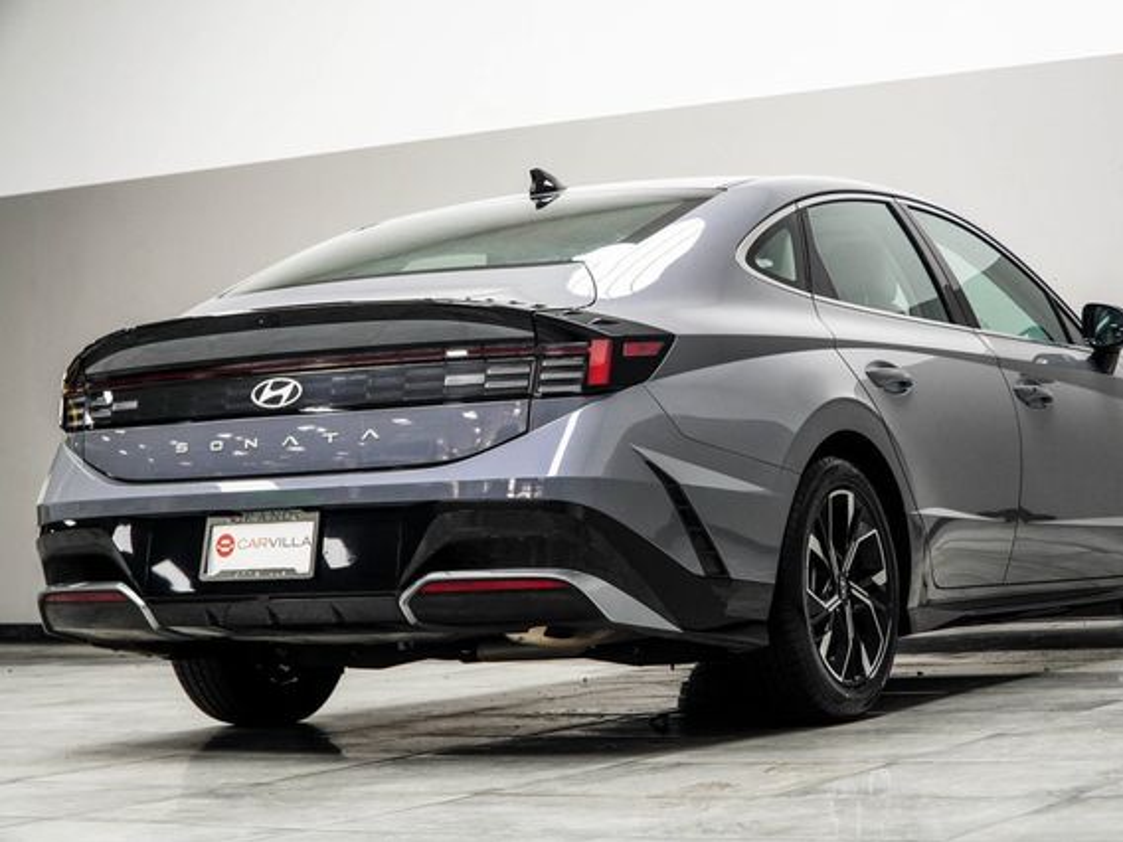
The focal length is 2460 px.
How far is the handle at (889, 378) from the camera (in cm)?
622.5
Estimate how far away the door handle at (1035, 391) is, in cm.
709.3
